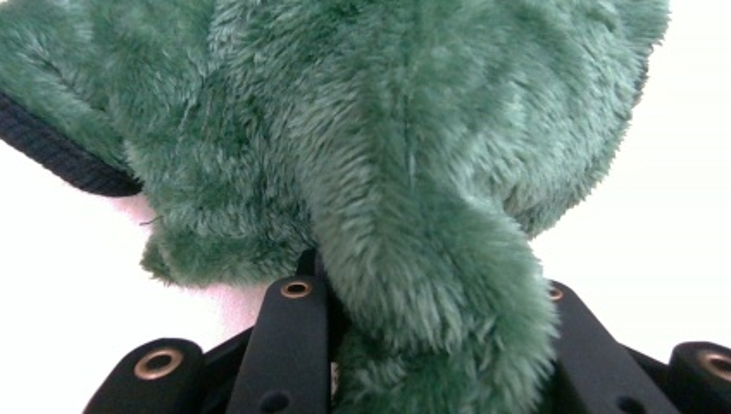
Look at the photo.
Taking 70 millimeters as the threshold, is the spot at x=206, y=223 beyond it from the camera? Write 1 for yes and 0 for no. 1
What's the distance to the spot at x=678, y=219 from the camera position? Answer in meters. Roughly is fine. I'd say 0.14 meters.
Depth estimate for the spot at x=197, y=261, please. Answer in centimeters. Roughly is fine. 10 centimeters, roughly.
